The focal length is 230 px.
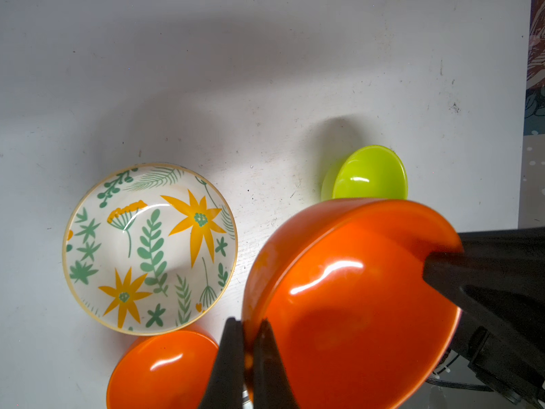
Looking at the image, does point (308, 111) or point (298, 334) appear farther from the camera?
point (308, 111)

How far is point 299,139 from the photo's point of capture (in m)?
0.300

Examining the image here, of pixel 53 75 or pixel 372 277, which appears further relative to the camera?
pixel 53 75

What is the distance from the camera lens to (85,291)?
0.495 ft

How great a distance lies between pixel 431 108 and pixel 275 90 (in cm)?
26.5

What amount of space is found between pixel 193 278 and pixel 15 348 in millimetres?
199

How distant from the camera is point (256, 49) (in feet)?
0.862

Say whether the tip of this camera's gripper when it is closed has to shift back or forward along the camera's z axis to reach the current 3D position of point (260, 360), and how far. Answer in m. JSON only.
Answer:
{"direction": "back", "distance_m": 0.023}

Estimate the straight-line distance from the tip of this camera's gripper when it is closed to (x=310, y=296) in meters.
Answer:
0.060

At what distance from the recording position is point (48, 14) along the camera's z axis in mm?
184

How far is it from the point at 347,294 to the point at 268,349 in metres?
0.083

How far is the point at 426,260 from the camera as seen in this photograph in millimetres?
120

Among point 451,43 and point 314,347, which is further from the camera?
point 451,43

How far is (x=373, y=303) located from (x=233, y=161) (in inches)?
7.67

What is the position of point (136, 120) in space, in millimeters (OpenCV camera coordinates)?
(-142, -81, 223)

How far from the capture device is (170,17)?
0.224m

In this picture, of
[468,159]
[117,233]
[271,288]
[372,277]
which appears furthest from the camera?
[468,159]

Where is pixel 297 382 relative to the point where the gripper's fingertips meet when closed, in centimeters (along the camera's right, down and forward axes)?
(2.3, 4.2, 3.3)

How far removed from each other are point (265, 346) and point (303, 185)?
0.247 meters

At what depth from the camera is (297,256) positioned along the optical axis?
0.252 ft

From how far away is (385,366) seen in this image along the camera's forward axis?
0.135m

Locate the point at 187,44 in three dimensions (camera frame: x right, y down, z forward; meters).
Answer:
(-0.091, -0.160, 0.233)

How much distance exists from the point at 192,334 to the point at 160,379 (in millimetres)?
73

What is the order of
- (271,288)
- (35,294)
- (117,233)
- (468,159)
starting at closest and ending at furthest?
1. (271,288)
2. (117,233)
3. (35,294)
4. (468,159)

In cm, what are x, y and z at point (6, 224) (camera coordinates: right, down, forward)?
(-25.1, 1.8, 19.2)

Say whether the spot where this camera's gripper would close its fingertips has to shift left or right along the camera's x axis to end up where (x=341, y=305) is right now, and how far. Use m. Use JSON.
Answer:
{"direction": "right", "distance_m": 0.051}

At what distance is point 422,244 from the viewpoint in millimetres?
120
